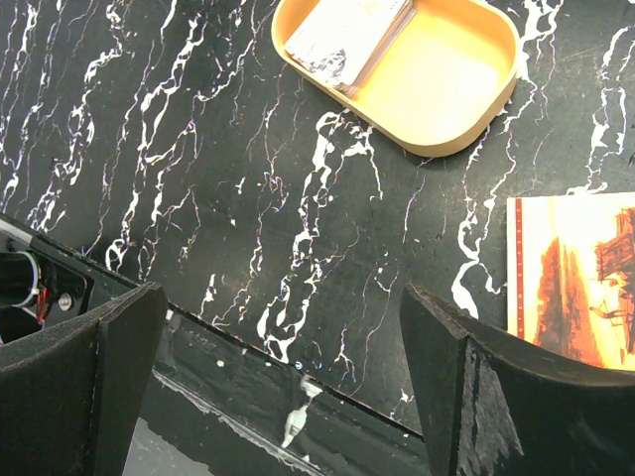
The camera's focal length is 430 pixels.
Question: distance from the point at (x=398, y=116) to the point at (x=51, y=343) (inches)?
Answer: 11.9 in

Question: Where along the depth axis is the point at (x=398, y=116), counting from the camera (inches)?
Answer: 13.4 in

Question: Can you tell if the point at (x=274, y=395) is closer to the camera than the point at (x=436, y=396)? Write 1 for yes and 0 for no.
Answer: 0

